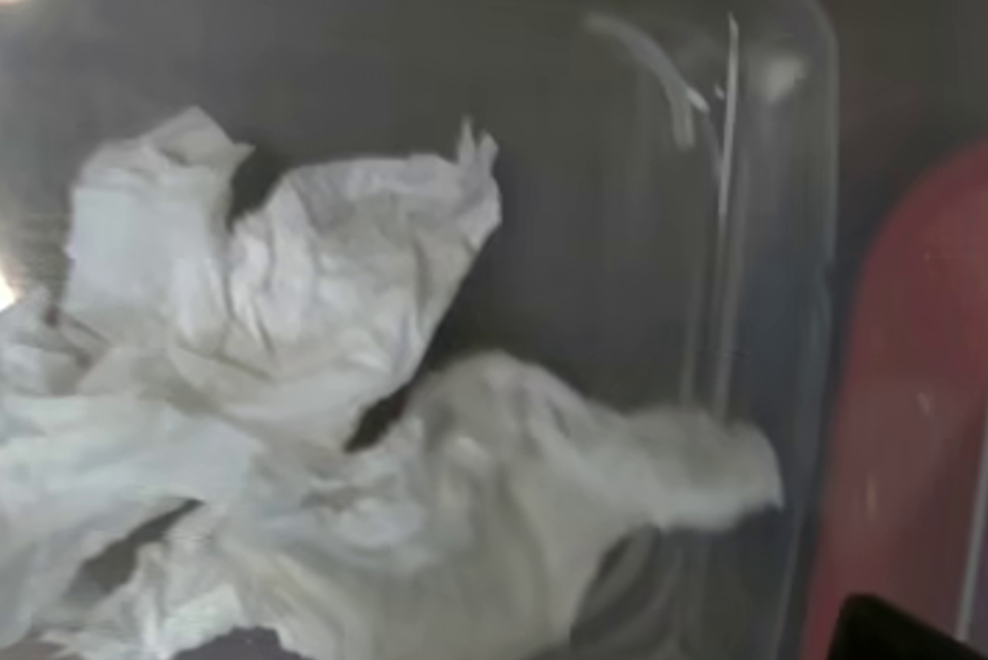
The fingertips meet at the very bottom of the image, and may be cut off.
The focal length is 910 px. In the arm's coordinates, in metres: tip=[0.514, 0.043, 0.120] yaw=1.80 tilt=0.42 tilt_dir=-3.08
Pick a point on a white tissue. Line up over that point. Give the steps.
White tissue: pixel (405, 554)
Spot straight below the gripper: (354, 468)
Error right in the image ≈ 0.011 m
Error up in the image ≈ -0.020 m
Image right, in the arm's axes = (cos(yaw), sin(yaw)) = (cos(1.80), sin(1.80)) = (-0.227, 0.974)
Image up, in the arm's axes = (-sin(yaw), cos(yaw)) = (-0.974, -0.227)
Move = error right · image right + error up · image up = 0.011 · (-0.227, 0.974) + (-0.020) · (-0.974, -0.227) = (0.017, 0.015) m
Target = tip + move = (0.514, 0.043) + (0.017, 0.015) = (0.531, 0.058) m
Length of the move = √(0.017² + 0.015²) = 0.023 m
Lined up already (within 0.02 m)? 0.023 ≥ 0.02, so no
